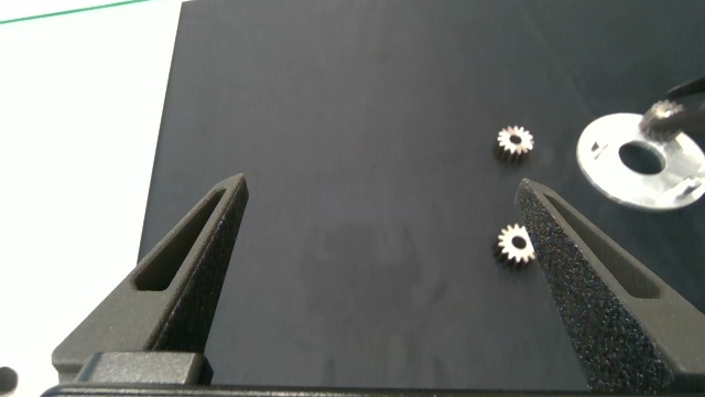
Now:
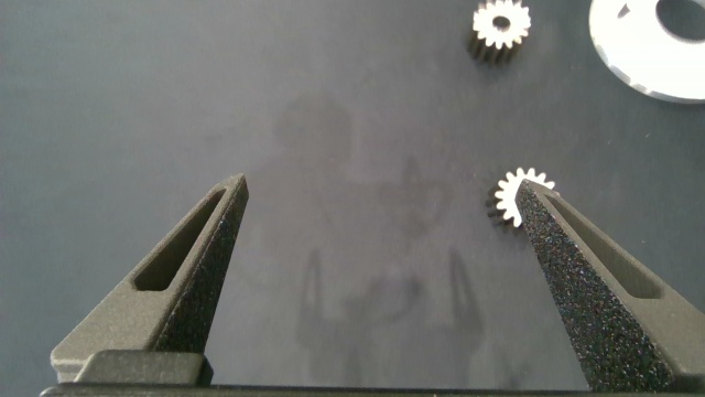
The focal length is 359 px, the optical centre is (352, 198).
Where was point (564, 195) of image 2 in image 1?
hidden
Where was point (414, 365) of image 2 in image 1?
[427, 344]
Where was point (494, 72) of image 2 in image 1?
[508, 169]
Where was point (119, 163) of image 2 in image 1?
[258, 179]
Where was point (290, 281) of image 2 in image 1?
[352, 271]
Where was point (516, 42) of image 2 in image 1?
[523, 151]
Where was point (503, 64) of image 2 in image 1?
[516, 165]
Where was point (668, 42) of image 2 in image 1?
[626, 170]
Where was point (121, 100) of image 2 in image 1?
[269, 144]
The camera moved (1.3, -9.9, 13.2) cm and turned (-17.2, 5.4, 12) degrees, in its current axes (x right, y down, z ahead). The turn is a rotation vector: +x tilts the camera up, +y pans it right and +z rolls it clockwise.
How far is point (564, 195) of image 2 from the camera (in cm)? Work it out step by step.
Same point in image 1: hidden, so can't triangulate
Estimated depth ≈ 26.5 cm
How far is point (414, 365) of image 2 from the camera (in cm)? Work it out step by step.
Same point in image 1: (427, 344)
Lens distortion: small
Corrected for the turn = (427, 344) rotated by (17.2, -5.4, -12) degrees = (404, 215)
Parallax in y = 215 − 365 = -150 px
Pixels from centre = 215 − 198 = 17 px
Depth = (focal length × move down − pixels from centre × move ahead) ÷ parallax = (359 × (-9.9) − 17 × 13.2) ÷ (-150) = (-3554.1 − 224.4) ÷ (-150) = -3778.5 ÷ (-150) = 25.2 cm
